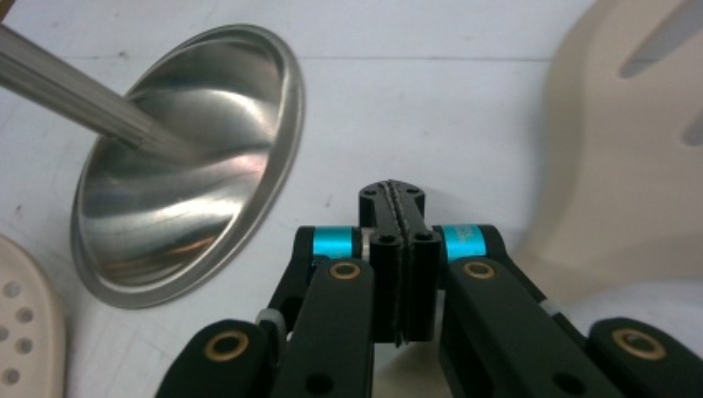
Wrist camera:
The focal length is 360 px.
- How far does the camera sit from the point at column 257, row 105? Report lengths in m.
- About 0.151 m
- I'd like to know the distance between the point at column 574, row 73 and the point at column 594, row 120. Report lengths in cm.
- About 1.4 cm
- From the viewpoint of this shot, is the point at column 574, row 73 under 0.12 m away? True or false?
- True
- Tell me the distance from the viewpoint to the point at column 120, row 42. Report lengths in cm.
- About 25.2 cm
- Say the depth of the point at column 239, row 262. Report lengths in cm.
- About 13.3 cm
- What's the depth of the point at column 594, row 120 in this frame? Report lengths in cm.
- About 8.3 cm
